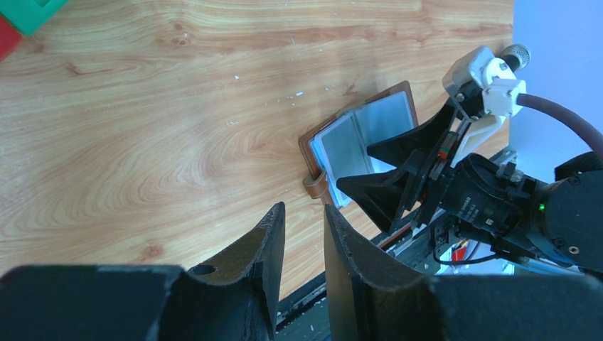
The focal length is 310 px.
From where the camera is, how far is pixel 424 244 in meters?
0.518

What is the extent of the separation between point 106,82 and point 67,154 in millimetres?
55

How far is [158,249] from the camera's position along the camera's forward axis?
0.812 ft

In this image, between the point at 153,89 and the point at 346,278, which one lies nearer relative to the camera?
the point at 346,278

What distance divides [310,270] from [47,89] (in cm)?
29.0

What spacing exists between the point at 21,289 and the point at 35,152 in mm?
214

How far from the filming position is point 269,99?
29.2 centimetres

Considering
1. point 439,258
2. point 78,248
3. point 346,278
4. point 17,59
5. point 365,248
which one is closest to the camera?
point 346,278

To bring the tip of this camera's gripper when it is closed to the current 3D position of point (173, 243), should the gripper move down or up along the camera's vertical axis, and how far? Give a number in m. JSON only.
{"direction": "down", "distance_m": 0.041}

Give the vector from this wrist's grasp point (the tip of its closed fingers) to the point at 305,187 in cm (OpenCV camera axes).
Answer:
(0.0, -0.2, 18.1)

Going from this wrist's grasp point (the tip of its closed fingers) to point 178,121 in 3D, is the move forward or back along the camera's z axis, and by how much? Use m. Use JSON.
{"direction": "forward", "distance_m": 0.094}

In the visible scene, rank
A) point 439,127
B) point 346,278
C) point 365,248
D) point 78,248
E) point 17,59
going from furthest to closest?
point 439,127 > point 78,248 > point 17,59 > point 365,248 > point 346,278

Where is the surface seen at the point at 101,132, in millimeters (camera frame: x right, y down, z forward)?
(-143, -29, 212)

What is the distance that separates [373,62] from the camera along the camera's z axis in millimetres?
378

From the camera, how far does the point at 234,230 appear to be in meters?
0.289

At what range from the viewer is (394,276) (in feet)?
0.220

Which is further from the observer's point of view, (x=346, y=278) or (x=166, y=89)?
(x=166, y=89)

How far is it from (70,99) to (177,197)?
98 millimetres

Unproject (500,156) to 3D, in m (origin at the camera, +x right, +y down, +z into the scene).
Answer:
(0.442, -0.039, 0.695)

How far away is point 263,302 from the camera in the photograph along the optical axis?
6.4 centimetres

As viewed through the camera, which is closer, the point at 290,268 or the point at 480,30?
the point at 290,268

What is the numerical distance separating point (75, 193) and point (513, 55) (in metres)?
0.697

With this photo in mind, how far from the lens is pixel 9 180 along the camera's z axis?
0.186 meters

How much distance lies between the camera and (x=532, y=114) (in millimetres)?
693

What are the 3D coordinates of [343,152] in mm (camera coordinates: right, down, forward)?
(42, -24, 349)

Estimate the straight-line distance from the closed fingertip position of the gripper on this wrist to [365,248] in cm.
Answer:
6.2

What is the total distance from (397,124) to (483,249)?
43.4 centimetres
